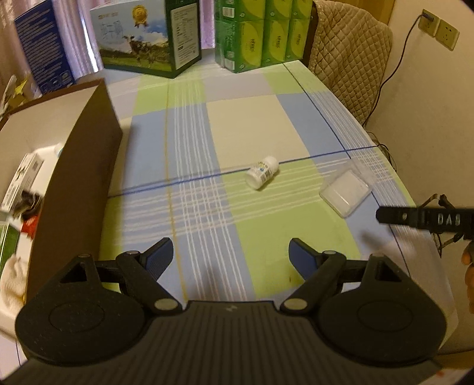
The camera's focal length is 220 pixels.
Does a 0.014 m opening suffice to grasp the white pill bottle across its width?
no

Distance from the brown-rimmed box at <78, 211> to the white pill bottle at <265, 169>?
0.237 m

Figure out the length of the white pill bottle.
0.052 m

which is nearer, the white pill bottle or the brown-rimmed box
the brown-rimmed box

